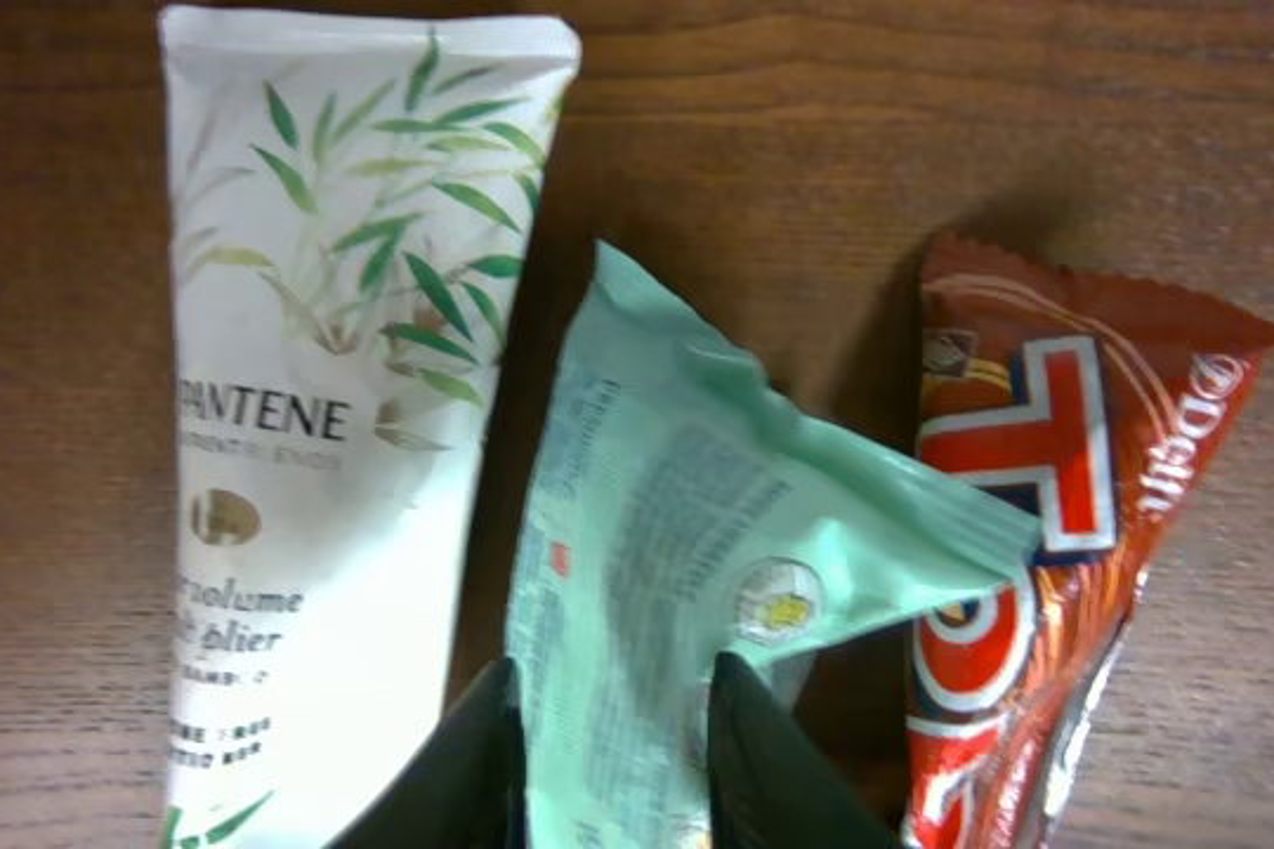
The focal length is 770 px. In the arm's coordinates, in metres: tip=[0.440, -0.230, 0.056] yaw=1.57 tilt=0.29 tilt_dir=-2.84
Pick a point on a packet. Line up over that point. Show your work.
Packet: pixel (1088, 366)
Going straight down, the gripper lands at: (619, 673)
Error right in the image ~ 0.069 m
Error up in the image ~ 0.039 m
Image right, in the arm's axes = (cos(yaw), sin(yaw)) = (cos(1.57), sin(1.57)) = (0.001, 1.000)
Image up, in the arm's axes = (-sin(yaw), cos(yaw)) = (-1.000, 0.001)
Move = error right * image right + error up * image up = 0.069 * (0.001, 1.000) + 0.039 * (-1.000, 0.001) = (-0.039, 0.069) m
New position = tip + move = (0.440, -0.230) + (-0.039, 0.069) = (0.401, -0.161) m
Distance to move = sqrt((-0.039)**2 + 0.069**2) = 0.079 m
Already lined up (within 0.02 m)? 0.079 >= 0.02, so no
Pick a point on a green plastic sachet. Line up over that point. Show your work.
Green plastic sachet: pixel (739, 531)
Going straight down, the gripper lands at: (619, 673)
Error right in the image ~ 0.015 m
Error up in the image ~ 0.020 m
Image right, in the arm's axes = (cos(yaw), sin(yaw)) = (cos(1.57), sin(1.57)) = (0.001, 1.000)
Image up, in the arm's axes = (-sin(yaw), cos(yaw)) = (-1.000, 0.001)
Move = error right * image right + error up * image up = 0.015 * (0.001, 1.000) + 0.020 * (-1.000, 0.001) = (-0.020, 0.015) m
New position = tip + move = (0.440, -0.230) + (-0.020, 0.015) = (0.420, -0.215) m
Distance to move = sqrt((-0.020)**2 + 0.015**2) = 0.025 m
Already lined up (within 0.02 m)? 0.025 >= 0.02, so no
